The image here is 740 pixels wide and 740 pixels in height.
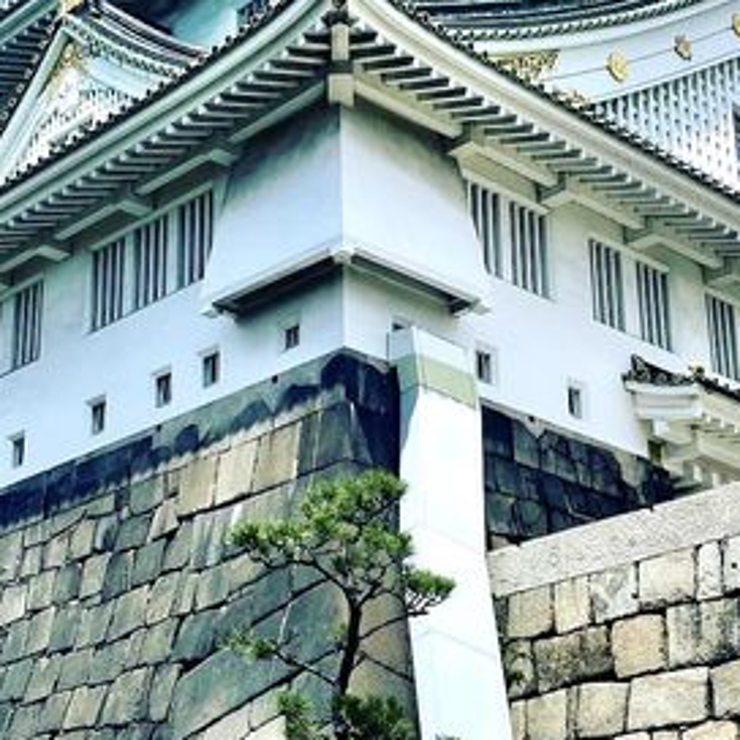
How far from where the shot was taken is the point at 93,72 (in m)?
19.9

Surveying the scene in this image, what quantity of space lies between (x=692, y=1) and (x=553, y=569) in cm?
869

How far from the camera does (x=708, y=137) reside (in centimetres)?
2014

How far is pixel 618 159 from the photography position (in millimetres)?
17281

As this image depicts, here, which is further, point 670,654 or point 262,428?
point 262,428

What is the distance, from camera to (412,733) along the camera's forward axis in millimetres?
10919

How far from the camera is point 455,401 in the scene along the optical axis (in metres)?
15.4

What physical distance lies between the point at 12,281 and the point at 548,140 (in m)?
6.17

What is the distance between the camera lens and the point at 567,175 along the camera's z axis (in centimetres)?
1766

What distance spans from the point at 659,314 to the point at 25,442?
6.54 m

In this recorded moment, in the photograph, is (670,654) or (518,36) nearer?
(670,654)

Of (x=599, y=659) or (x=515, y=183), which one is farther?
(x=515, y=183)

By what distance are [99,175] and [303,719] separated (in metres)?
7.96

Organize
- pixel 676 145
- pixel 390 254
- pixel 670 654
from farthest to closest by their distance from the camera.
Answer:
pixel 676 145, pixel 390 254, pixel 670 654

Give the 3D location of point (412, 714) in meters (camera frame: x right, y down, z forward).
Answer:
(0.30, 2.47, 13.31)

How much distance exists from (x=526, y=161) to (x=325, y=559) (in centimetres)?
539

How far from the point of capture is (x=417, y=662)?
13.4m

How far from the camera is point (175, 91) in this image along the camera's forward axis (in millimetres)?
16285

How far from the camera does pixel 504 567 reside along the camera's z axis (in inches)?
560

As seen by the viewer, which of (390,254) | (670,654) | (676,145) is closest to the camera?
(670,654)

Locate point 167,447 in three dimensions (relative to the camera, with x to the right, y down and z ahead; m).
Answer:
(-1.84, 0.70, 16.70)

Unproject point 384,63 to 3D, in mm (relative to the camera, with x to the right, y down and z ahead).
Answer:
(127, -2612, 15665)

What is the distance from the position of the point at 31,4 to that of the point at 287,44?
9363mm
